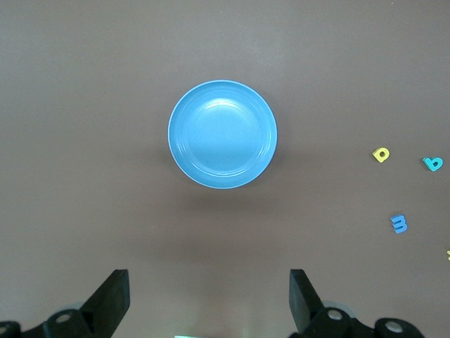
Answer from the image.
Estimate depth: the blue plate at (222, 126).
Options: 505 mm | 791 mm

505 mm

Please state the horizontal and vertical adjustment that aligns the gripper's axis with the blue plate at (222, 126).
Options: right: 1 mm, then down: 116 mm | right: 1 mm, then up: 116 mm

right: 1 mm, then up: 116 mm

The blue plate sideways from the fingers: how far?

right: 1 mm

